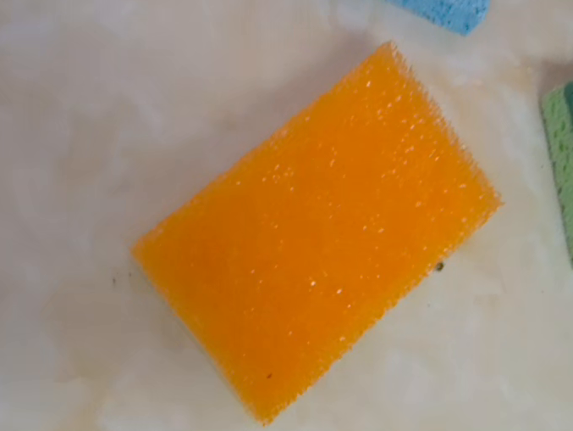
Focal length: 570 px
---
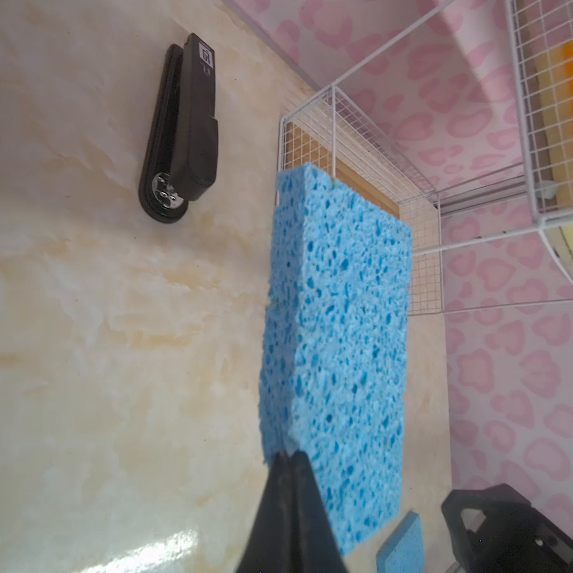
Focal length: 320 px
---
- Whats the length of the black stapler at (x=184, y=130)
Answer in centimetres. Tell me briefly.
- 15.4 cm or so.
